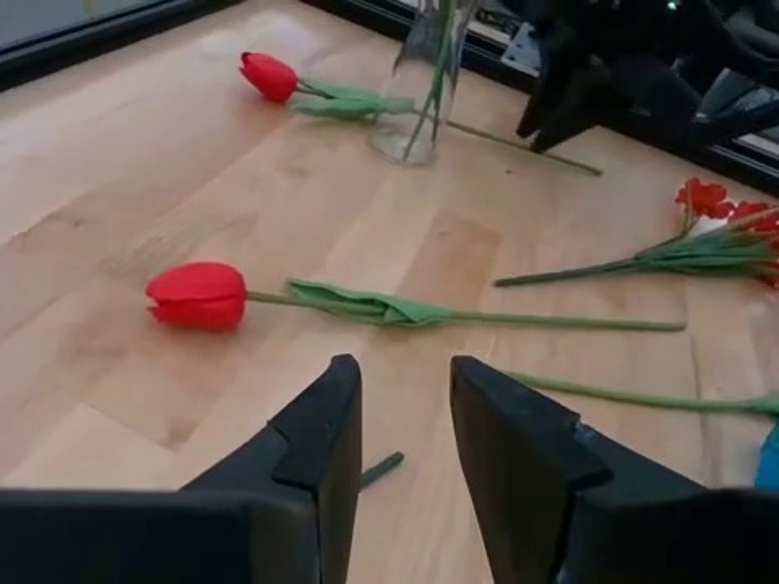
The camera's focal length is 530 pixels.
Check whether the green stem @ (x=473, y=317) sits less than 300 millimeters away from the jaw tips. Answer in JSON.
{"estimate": true}

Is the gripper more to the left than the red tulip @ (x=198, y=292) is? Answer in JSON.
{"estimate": false}

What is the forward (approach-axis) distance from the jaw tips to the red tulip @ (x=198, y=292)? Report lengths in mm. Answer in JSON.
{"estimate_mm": 134}

